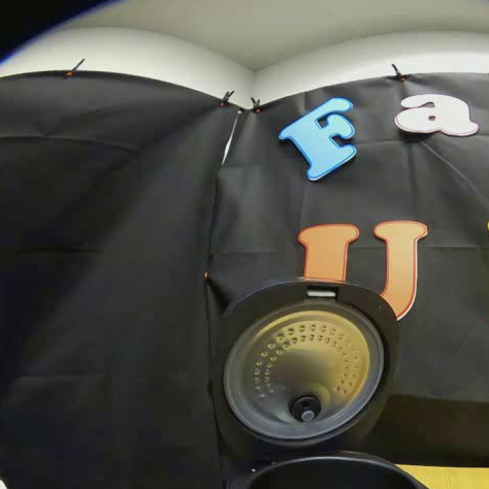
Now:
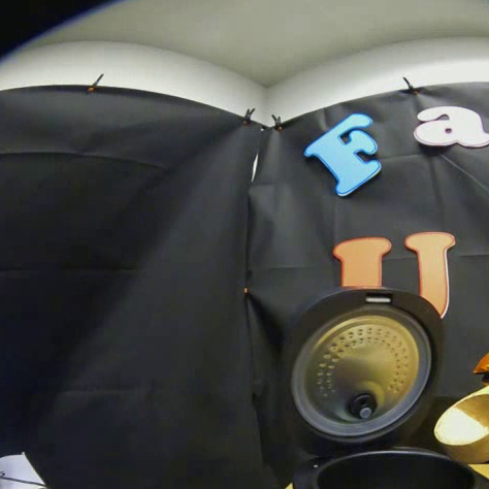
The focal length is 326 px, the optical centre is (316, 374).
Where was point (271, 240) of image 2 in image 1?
[236, 224]
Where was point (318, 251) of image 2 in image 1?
[282, 236]
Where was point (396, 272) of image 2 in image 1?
[362, 261]
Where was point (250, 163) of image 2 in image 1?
[222, 146]
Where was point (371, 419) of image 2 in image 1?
[316, 422]
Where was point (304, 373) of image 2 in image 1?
[240, 371]
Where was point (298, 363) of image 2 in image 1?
[231, 360]
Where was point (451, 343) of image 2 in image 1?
[412, 339]
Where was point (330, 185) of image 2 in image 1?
[302, 168]
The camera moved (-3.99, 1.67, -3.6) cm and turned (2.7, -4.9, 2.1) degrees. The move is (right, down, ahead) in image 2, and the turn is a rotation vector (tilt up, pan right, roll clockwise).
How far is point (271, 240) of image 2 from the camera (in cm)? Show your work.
Same point in image 1: (236, 224)
Lens distortion: too large to triangulate
Estimated depth ≈ 88.3 cm
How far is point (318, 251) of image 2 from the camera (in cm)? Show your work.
Same point in image 1: (282, 236)
Lens distortion: too large to triangulate
Estimated depth ≈ 84.7 cm
